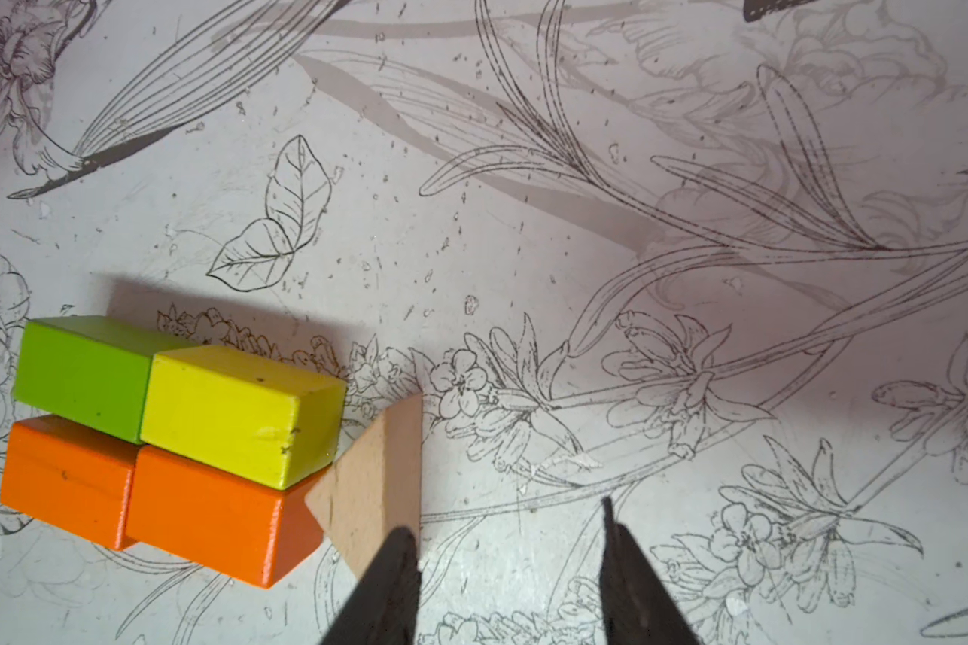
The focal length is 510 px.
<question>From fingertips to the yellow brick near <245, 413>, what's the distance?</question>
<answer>11.2 centimetres.</answer>
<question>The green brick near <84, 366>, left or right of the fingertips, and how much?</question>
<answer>15.3 centimetres left.</answer>
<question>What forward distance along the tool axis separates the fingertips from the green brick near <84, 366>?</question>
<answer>8.6 centimetres.</answer>
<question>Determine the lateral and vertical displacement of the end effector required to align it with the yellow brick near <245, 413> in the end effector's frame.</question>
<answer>8.7 centimetres left and 2.7 centimetres down.</answer>
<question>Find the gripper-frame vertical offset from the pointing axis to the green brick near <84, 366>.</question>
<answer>2.4 centimetres down.</answer>
